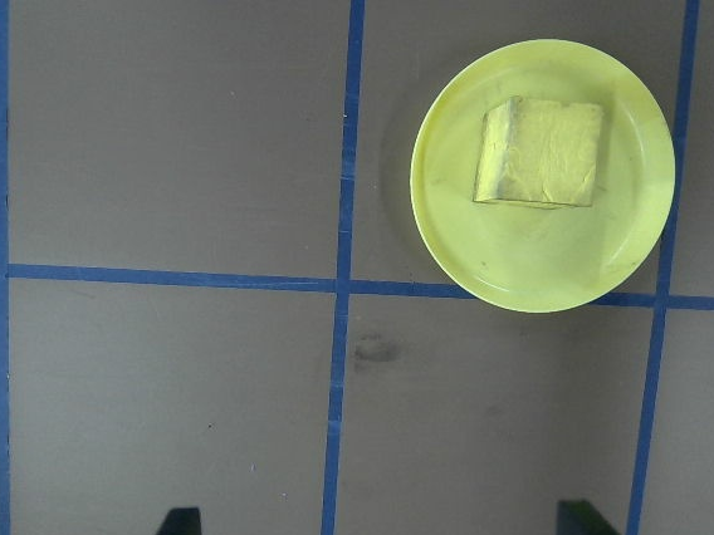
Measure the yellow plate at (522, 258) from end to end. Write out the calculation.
Physical span ~ 18.5 cm
Endpoints: (543, 40), (543, 312)
Span in the image = 312 - 40 = 272 px
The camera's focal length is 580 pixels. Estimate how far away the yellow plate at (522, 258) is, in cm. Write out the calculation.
Depth = focal length * physical span / span in the image = 580 * 18.5 / 272 = 39.4 cm
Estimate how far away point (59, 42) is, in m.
0.40
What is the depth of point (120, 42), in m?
0.40
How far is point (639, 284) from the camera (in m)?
0.43
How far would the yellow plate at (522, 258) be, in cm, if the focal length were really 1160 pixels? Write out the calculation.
Depth = focal length * physical span / span in the image = 1160 * 18.5 / 272 = 78.9 cm
